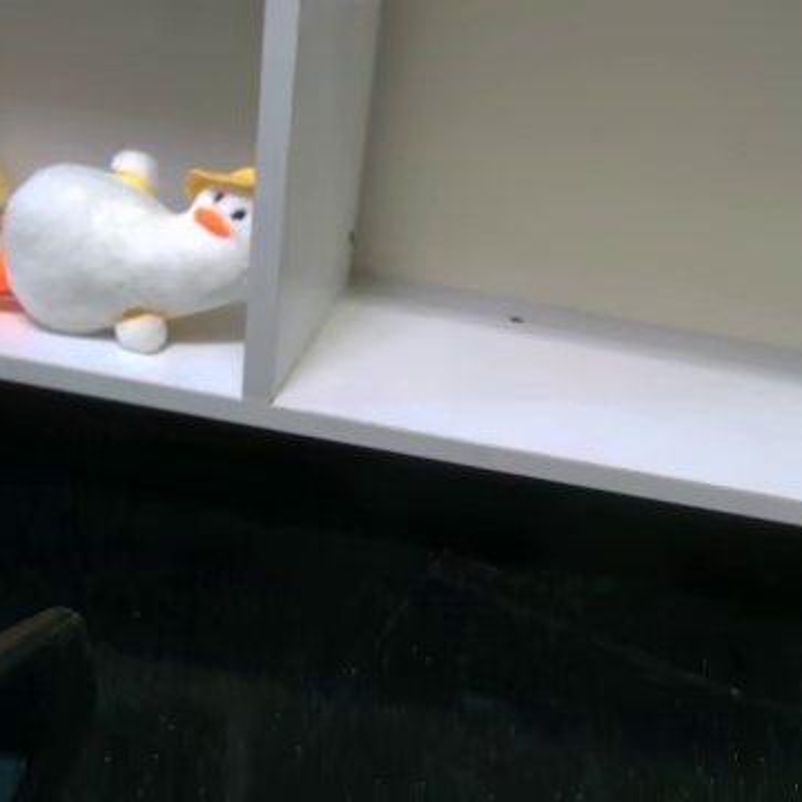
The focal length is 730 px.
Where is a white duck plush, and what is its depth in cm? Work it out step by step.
Position in the image: (119, 266)
Edge pixels: (57, 329), (80, 166)
Apparent size = √((80 - 57)² + (329 - 166)²) = 165 px
Real size ≈ 7.4 cm
Depth = focal length · real size / apparent size = 730 · 7.4 / 165 = 32.7 cm
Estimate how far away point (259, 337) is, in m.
0.30
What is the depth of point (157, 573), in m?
0.34
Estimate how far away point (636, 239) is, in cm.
47.3
